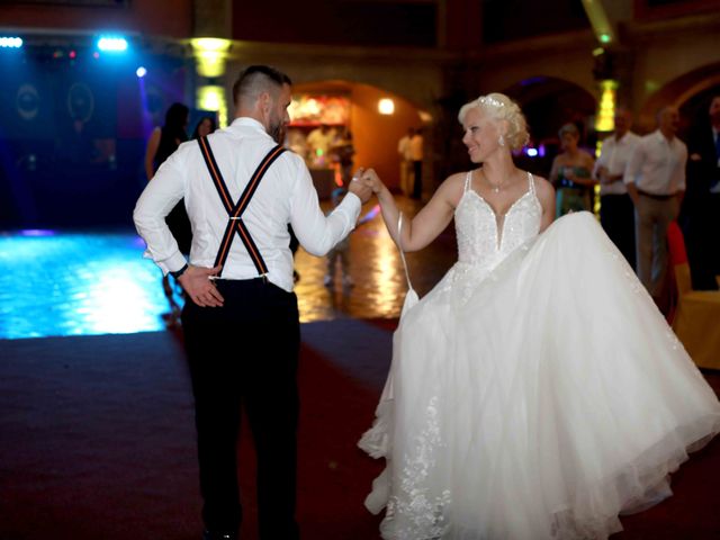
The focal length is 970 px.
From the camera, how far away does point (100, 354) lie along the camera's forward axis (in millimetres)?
6449

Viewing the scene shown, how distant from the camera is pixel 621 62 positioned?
588 inches

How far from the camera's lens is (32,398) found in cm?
535

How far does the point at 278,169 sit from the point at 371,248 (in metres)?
9.90

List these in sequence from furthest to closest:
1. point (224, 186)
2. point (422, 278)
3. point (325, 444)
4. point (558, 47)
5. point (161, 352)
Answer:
point (558, 47), point (422, 278), point (161, 352), point (325, 444), point (224, 186)

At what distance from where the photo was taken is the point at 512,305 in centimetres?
341

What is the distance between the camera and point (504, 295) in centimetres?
343

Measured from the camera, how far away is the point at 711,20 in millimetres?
13359

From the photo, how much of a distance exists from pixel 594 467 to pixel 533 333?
1.60 feet

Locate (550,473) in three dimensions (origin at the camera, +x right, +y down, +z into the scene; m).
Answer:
(0.64, 0.68, 3.26)

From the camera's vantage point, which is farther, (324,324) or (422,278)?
(422,278)

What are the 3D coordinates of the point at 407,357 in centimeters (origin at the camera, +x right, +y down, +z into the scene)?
(18, 32, 356)

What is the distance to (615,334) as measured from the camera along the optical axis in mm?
3346

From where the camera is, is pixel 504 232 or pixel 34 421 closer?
pixel 504 232

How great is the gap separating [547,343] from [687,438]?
65 centimetres

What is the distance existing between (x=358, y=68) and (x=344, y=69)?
28 centimetres

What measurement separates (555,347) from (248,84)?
1353 millimetres

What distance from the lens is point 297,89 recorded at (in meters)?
23.9

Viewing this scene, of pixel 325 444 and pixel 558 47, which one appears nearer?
pixel 325 444

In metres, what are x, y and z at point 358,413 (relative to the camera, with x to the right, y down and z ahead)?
(-0.01, 0.75, 5.07)

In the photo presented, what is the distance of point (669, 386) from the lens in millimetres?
3461

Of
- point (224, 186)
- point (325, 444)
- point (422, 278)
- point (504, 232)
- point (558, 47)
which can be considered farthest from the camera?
point (558, 47)

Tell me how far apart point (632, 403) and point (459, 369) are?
0.60 m
